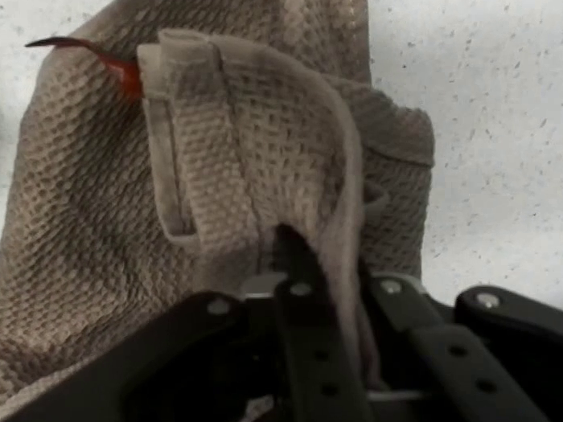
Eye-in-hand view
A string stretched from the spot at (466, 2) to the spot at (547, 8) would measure 1.8 in.
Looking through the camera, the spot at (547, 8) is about 11.5 in away.
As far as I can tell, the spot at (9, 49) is 7.9 in from the camera.
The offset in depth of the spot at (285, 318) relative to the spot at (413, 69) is -6.6 in.
